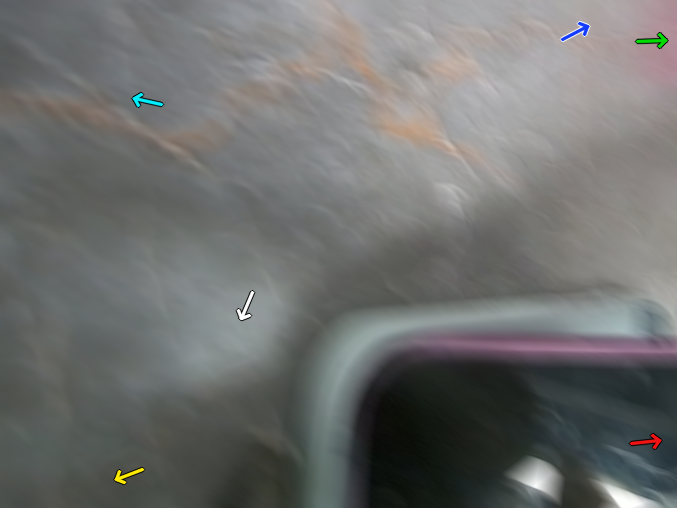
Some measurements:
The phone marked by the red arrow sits 11.0 centimetres from the camera.
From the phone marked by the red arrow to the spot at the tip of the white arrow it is 9.2 centimetres.
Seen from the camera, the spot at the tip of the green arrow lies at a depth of 16.5 centimetres.
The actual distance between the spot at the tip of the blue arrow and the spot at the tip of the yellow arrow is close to 15.0 centimetres.
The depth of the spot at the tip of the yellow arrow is 9.1 centimetres.
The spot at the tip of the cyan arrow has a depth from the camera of 8.0 centimetres.
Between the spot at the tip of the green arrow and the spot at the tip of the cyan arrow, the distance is 17.8 centimetres.
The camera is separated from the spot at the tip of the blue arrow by 13.8 centimetres.
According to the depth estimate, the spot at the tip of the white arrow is 9.7 centimetres from the camera.
